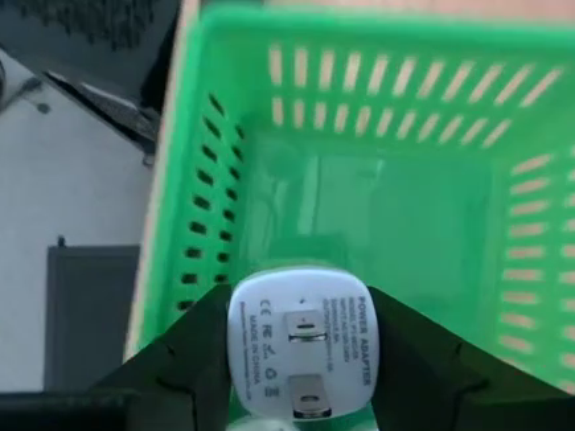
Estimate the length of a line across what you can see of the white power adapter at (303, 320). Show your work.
Real size ≈ 2.9 cm
Endpoints: (303, 267), (303, 419)
Size in pixels = 419 - 267 = 152 px
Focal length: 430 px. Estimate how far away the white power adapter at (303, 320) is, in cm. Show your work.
Distance from the camera = focal length × real size / size in pixels = 430 × 2.9 / 152 = 8.2 cm
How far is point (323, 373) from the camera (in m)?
0.083
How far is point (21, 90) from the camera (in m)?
1.098
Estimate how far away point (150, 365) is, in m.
0.066
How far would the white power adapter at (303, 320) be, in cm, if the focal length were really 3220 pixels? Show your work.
Distance from the camera = focal length × real size / size in pixels = 3220 × 2.9 / 152 = 61.4 cm
